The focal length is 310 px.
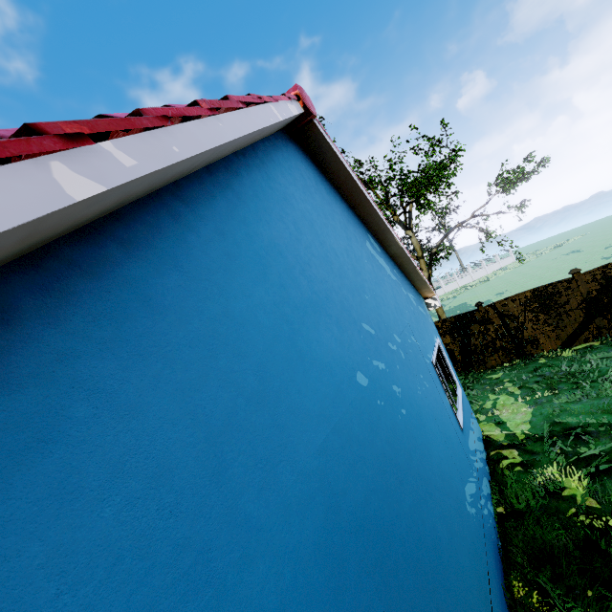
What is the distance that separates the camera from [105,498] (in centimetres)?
90

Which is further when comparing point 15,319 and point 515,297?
point 515,297

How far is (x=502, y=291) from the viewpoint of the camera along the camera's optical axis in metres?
29.3

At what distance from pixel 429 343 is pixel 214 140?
5.91m

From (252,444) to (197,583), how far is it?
51 centimetres

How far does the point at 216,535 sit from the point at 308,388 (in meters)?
0.98

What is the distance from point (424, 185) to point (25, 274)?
18.0 metres

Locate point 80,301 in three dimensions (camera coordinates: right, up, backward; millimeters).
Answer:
(-769, 15, -1045)

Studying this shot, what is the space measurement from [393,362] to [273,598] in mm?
2850

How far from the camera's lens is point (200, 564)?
1049mm

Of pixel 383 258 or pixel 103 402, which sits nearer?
pixel 103 402

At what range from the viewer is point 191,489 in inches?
44.1

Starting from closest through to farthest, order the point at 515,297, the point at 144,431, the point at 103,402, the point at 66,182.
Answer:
the point at 66,182 < the point at 103,402 < the point at 144,431 < the point at 515,297

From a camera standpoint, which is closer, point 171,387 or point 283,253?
point 171,387

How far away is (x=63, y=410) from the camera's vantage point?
895mm

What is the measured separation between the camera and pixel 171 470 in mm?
1086

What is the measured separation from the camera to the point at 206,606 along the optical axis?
40.0 inches

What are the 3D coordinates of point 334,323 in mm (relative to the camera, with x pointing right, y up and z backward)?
(251, -158, -2725)

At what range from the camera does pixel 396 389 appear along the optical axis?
3.48 meters

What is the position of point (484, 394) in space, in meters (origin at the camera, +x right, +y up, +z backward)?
(5.86, -2.90, -10.05)

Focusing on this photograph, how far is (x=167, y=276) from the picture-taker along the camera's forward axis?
1391 mm

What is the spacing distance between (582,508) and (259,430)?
6367mm

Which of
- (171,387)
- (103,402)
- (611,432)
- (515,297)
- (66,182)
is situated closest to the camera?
(66,182)
